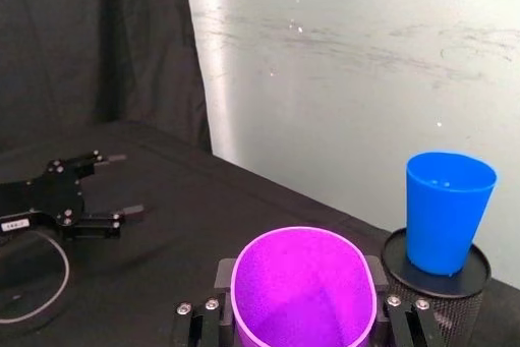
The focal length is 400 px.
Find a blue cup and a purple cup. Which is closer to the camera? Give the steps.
Blue cup: pixel (459, 193), depth: about 26.9 cm
Purple cup: pixel (303, 287), depth: about 16.7 cm
Comparison: 16.7 < 26.9
Closer: purple cup
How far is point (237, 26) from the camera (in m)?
0.988
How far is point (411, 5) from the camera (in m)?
0.691
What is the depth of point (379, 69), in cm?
77.1
